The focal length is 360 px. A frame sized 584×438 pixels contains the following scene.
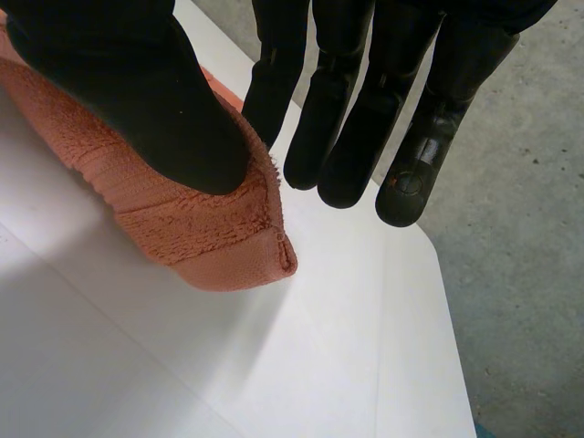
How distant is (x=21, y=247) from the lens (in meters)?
0.145

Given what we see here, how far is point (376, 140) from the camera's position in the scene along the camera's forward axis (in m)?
0.132

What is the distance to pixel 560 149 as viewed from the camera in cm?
55.3

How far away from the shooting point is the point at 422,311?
0.399 metres

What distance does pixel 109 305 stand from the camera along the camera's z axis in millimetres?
157

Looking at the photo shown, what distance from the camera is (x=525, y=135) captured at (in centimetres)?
55.9

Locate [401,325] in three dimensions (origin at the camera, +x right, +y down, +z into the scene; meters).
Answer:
(0.106, 0.103, 0.338)

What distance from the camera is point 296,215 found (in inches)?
12.92

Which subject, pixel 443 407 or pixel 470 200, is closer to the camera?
pixel 443 407

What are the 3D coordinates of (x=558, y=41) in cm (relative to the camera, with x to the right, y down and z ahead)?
(38.2, -24.7, 50.4)

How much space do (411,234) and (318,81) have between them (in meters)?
0.483

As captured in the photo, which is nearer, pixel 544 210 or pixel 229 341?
pixel 229 341

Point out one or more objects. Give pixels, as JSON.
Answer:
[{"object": "towel", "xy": [202, 229]}]

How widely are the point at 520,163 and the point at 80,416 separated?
65.5cm

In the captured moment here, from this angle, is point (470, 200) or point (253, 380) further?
point (470, 200)

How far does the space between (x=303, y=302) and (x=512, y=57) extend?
513mm

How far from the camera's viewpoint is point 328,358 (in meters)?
0.234

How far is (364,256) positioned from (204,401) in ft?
0.829
